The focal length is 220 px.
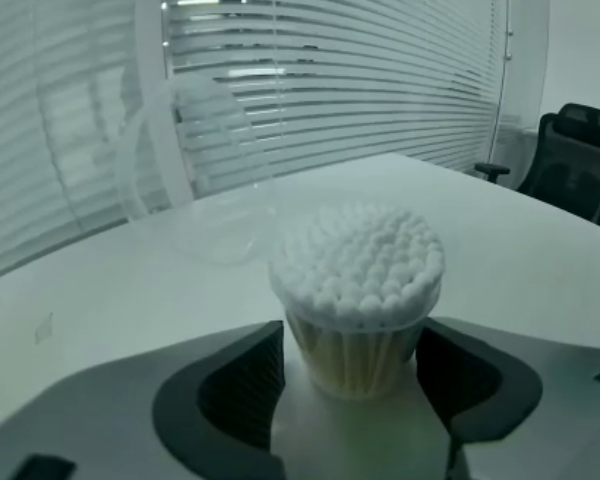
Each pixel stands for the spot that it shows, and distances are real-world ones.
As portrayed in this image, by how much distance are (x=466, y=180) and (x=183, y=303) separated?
37.1 centimetres

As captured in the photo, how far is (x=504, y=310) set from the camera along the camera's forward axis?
0.104m

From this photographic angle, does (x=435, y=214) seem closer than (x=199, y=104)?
Yes

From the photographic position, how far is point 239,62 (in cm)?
25.3

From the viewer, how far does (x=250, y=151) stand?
12.81 inches

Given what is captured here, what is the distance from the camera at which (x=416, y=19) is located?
293 millimetres

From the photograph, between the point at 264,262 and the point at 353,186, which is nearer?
the point at 264,262

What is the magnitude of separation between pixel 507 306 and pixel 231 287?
0.643 feet

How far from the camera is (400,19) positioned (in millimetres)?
285

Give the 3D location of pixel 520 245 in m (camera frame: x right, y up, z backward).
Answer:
(0.199, -0.010, -0.142)

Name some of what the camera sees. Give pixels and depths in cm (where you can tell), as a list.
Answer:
- cotton swab container (354, 287): 5.3 cm
- faint clear round lid (217, 234)

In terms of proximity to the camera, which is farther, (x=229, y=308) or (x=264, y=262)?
(x=264, y=262)

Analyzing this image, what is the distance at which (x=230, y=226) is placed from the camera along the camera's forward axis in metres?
0.243

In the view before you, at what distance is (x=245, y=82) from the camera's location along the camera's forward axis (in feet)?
0.891

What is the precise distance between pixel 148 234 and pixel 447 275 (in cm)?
31.0

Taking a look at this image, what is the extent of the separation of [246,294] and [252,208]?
0.134 m

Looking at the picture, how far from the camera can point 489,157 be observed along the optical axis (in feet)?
2.198

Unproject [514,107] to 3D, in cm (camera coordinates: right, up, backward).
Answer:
(98.1, 61.5, -61.4)
